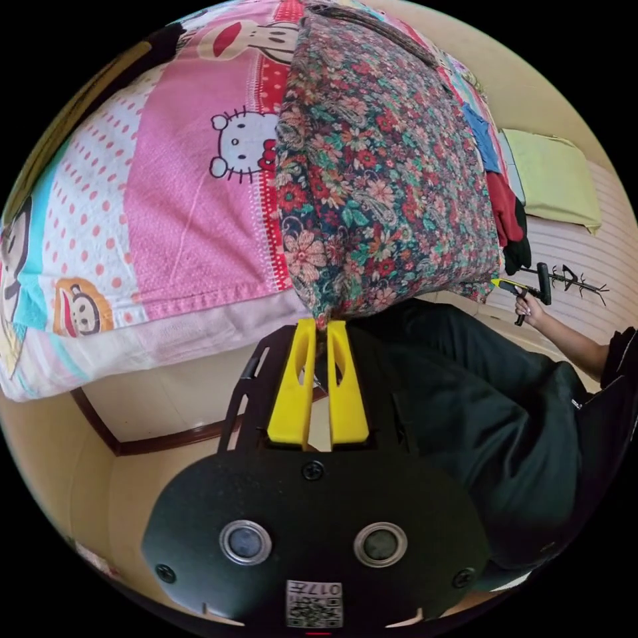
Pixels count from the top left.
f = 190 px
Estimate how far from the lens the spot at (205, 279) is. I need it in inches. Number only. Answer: 4.5
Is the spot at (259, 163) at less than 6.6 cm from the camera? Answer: no
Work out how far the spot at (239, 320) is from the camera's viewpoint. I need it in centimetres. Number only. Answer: 14.5
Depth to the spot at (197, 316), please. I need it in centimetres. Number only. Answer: 12.1
